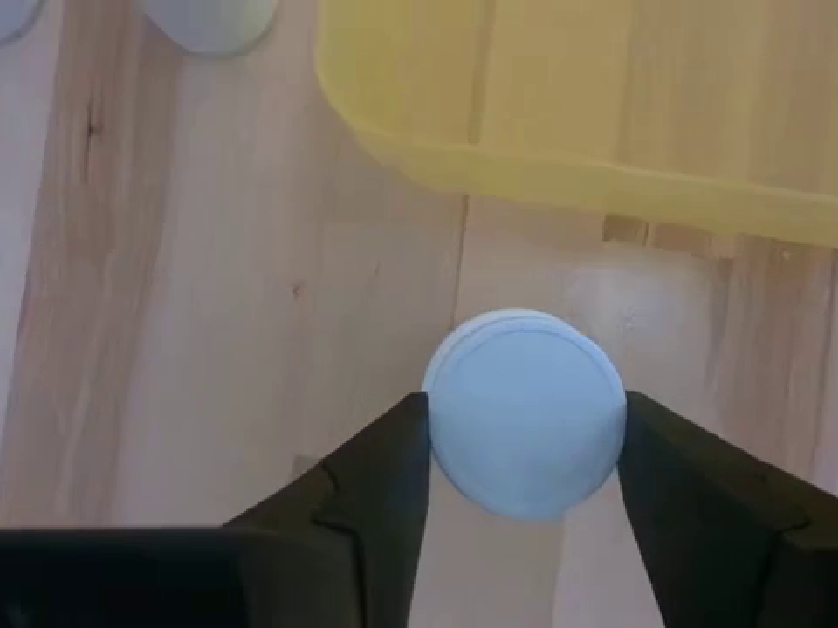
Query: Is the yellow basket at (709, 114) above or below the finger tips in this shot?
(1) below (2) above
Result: 2
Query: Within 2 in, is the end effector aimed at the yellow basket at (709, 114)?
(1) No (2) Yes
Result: 1
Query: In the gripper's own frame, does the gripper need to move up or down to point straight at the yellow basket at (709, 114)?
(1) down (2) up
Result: 2
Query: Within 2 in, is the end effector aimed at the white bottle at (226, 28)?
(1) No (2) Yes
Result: 1
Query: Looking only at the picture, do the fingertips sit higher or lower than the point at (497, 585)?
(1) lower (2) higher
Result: 2
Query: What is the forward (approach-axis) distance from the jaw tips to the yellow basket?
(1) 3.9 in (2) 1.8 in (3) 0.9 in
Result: 1
